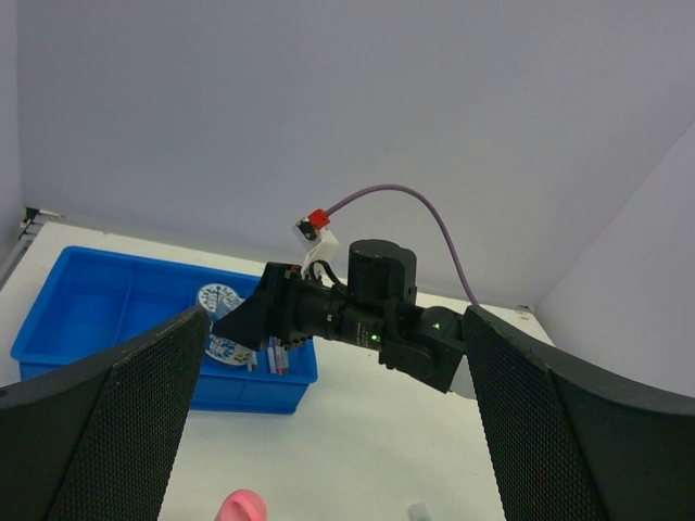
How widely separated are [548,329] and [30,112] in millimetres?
1193

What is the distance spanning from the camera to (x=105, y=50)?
60.7 cm

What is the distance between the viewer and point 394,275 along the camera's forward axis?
1.384 feet

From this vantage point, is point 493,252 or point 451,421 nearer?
point 451,421

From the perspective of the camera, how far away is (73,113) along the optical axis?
652 mm

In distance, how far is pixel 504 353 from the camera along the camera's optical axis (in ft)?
0.37

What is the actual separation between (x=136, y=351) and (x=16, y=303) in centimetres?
63.1

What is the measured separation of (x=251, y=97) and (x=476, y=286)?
2.244ft

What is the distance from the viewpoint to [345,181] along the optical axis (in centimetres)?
81.7

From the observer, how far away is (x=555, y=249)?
40.91 inches

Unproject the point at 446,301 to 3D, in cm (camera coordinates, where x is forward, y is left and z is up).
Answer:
(101.1, -22.1, -8.9)

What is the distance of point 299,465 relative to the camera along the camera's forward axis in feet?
1.82

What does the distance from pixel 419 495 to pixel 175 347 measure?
57.4cm

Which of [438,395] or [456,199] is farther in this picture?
[456,199]

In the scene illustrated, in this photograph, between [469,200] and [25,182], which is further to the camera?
[469,200]

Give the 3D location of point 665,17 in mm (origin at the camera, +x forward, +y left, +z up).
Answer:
(727, -538, 426)

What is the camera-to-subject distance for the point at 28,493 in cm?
6.8
